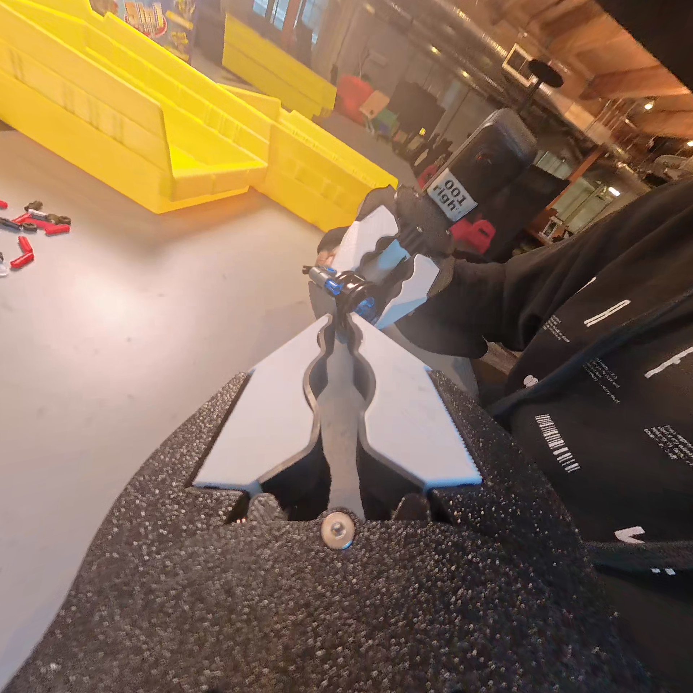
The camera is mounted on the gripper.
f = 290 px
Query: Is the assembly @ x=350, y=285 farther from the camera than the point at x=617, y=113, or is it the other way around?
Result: The point at x=617, y=113.
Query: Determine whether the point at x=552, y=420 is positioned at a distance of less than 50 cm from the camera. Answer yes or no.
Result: Yes.
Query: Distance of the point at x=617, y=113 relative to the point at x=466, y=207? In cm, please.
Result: About 699.0 cm.
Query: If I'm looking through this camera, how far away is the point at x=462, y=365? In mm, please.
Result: About 404 mm.
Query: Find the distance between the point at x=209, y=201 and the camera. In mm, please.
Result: About 381 mm.
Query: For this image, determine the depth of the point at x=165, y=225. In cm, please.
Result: About 30.3 cm.
